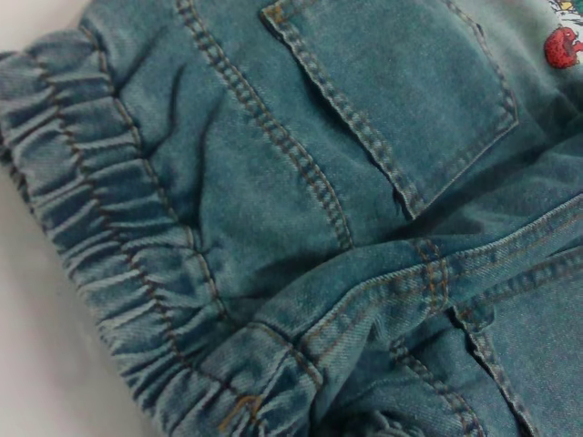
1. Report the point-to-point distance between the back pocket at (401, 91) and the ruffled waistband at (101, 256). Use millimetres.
175 mm
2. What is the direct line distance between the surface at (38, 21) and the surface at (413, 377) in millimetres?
207 mm
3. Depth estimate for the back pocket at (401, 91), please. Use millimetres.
286 mm
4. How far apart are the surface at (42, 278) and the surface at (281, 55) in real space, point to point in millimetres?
142 mm
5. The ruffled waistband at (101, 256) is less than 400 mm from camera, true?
yep
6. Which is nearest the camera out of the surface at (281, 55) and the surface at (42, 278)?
the surface at (42, 278)
